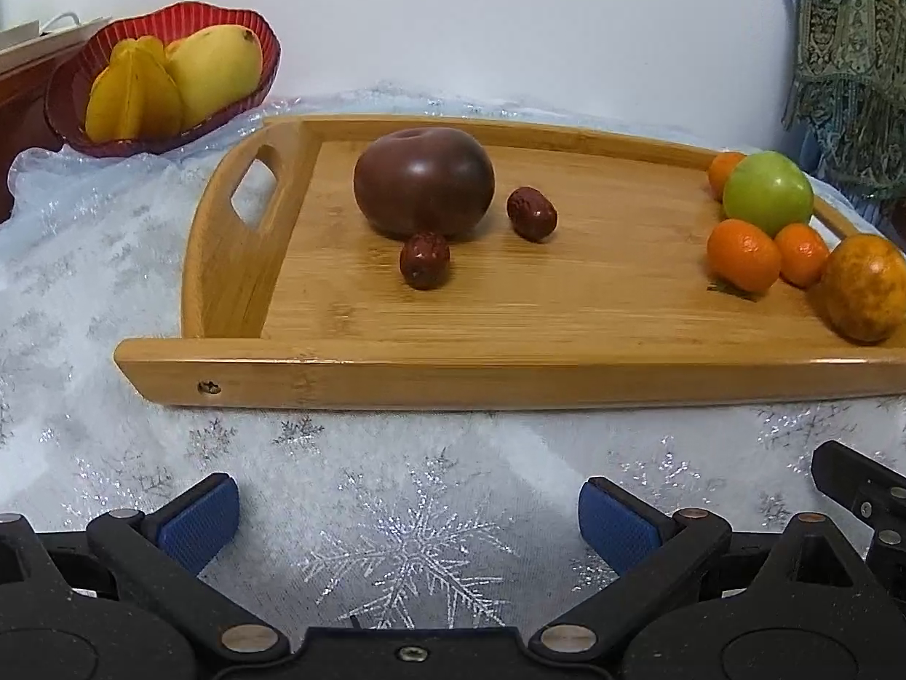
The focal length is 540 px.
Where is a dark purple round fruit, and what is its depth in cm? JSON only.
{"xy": [420, 178], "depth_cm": 22.9}
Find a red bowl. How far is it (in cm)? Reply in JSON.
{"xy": [65, 105], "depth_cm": 37.3}
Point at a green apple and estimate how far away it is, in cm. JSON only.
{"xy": [768, 191], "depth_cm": 25.2}
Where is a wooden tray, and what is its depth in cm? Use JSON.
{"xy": [299, 309], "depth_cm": 21.0}
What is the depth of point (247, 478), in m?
0.163
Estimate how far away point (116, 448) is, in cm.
16.7
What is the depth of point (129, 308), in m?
0.222
